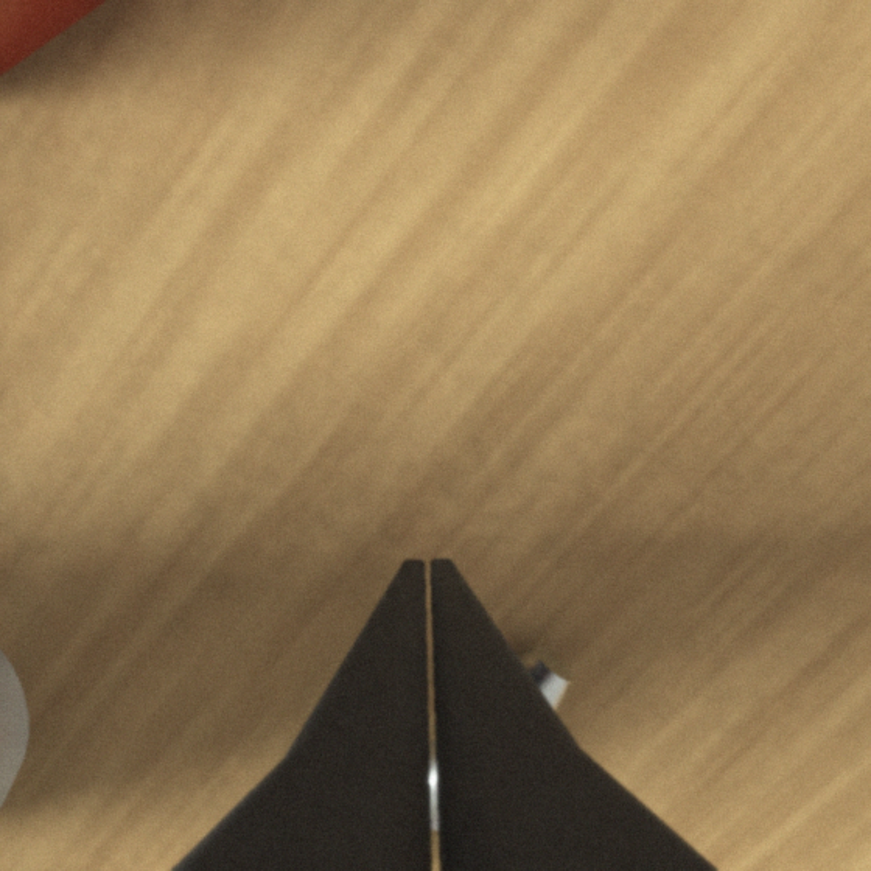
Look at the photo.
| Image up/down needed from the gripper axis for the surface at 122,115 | Up |
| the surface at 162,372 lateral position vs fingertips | 4 cm to the left |
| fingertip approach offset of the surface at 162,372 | 1 cm |
